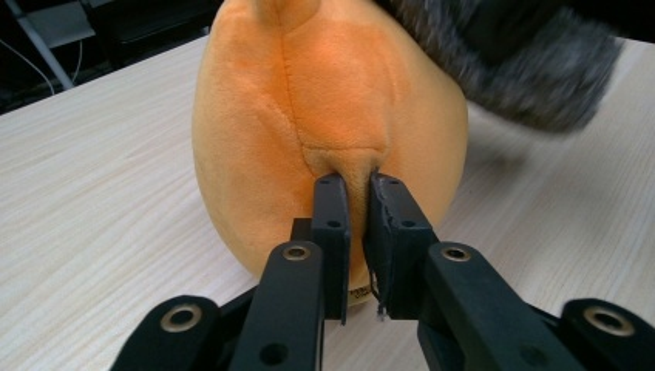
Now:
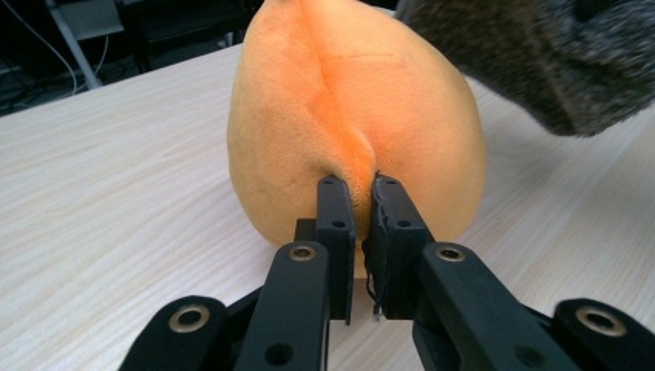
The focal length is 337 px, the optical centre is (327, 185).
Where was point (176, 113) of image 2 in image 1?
[139, 113]
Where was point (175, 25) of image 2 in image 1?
[148, 24]
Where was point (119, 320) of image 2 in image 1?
[78, 331]
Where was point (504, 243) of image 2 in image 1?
[474, 218]
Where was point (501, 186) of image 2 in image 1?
[471, 159]
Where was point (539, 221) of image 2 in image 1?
[511, 192]
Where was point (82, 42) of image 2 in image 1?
[55, 50]
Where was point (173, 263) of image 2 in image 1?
[135, 267]
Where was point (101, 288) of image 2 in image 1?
[59, 299]
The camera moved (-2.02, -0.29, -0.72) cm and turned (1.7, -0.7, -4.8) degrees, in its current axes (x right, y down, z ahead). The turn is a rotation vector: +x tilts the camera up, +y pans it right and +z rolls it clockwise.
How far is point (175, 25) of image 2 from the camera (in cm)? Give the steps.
Same point in image 1: (148, 24)
Lens distortion: small
With the camera's turn undone = (148, 24) rotated by (-1.7, 0.7, 4.8) degrees = (169, 23)
Shift in x = 169 - 175 = -6 px, too small to triangulate
Estimated depth: about 121.4 cm
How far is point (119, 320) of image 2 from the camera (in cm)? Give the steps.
Same point in image 1: (78, 331)
Lens distortion: small
With the camera's turn undone = (78, 331) rotated by (-1.7, 0.7, 4.8) degrees = (70, 320)
Shift in x = 70 - 119 = -49 px
Pixels from centre = 70 - 327 = -257 px
Depth = (focal length * move right - pixels from centre * move ahead) / shift = (337 * (-2.02) - (-257) * (-0.72)) / (-49) = (-680.74 - 185.04) / (-49) = -865.78 / (-49) = 17.7 cm
